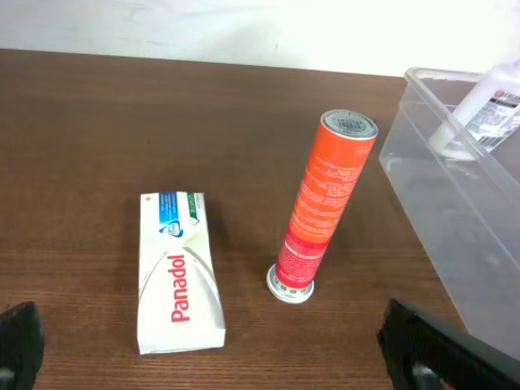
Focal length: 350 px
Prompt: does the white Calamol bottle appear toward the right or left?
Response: right

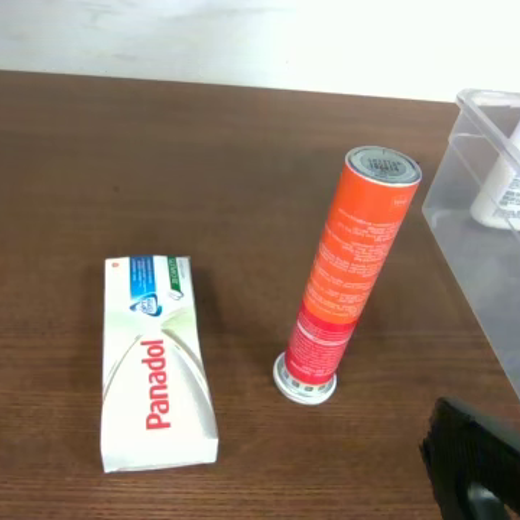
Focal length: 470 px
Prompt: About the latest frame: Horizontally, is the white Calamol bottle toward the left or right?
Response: right

